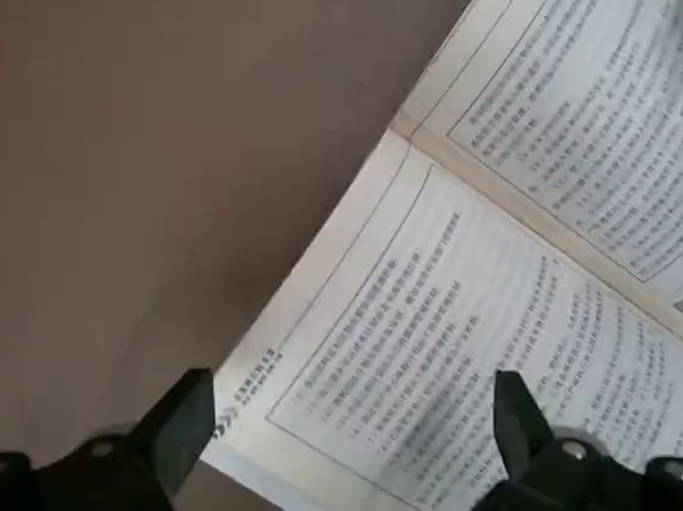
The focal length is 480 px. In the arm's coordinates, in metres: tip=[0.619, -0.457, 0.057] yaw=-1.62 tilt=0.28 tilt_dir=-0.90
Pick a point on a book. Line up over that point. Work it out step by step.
Book: at (556, 217)
Spot straight below the gripper: (349, 363)
Offset right in the image ~ 0.095 m
Offset up in the image ~ 0.057 m
Image right, in the arm's axes = (cos(yaw), sin(yaw)) = (cos(-1.62), sin(-1.62)) = (-0.049, -0.999)
Image up, in the arm's axes = (-sin(yaw), cos(yaw)) = (0.999, -0.049)
Move = offset right * image right + offset up * image up = 0.095 * (-0.049, -0.999) + 0.057 * (0.999, -0.049) = (0.052, -0.098) m
New position = tip + move = (0.619, -0.457) + (0.052, -0.098) = (0.671, -0.555) m
Length of the move = sqrt(0.052**2 + (-0.098)**2) = 0.111 m
Already lined up (within 0.02 m)? 0.111 >= 0.02, so no
